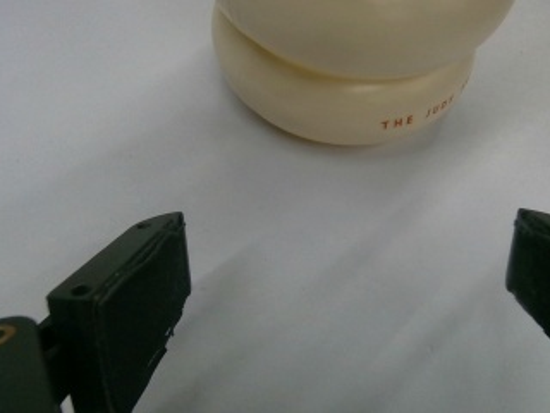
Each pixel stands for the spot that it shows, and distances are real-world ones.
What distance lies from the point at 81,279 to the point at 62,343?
0.01m

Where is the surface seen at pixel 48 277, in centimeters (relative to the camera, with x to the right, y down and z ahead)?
(-7.0, 2.2, 12.3)

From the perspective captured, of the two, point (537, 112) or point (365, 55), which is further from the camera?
point (537, 112)

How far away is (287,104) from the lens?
0.408 feet

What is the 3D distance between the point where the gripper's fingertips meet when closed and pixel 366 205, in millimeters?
26

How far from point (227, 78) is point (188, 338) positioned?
3.55 inches

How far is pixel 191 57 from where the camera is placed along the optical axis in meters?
0.17

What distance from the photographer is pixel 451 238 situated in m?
0.13

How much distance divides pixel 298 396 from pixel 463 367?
0.05 meters

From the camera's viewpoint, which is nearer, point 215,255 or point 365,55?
point 365,55

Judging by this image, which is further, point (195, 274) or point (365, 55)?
point (195, 274)

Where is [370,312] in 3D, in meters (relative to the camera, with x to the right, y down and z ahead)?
(0.030, 0.034, 0.116)

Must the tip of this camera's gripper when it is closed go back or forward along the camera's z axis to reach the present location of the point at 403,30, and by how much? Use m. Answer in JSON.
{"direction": "back", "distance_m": 0.020}

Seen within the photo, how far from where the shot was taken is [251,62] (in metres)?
0.12

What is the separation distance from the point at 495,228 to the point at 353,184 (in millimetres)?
54

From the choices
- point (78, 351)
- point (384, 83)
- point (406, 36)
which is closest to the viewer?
point (78, 351)

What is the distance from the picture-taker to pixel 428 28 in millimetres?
92

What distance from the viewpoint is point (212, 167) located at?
141 millimetres

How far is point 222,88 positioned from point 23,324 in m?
0.12

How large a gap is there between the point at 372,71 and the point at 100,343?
0.09 m

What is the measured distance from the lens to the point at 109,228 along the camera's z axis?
130 millimetres

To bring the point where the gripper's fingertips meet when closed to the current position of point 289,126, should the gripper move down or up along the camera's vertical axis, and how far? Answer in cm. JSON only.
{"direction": "up", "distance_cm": 3.6}

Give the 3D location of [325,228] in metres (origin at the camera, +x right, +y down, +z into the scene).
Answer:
(0.018, 0.007, 0.130)

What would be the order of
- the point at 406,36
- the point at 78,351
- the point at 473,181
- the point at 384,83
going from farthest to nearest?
the point at 473,181
the point at 384,83
the point at 406,36
the point at 78,351

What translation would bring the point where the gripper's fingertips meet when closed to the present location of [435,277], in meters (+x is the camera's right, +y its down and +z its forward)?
(0.034, 0.016, 0.009)

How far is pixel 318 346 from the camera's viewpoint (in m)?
0.11

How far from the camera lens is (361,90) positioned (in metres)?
0.12
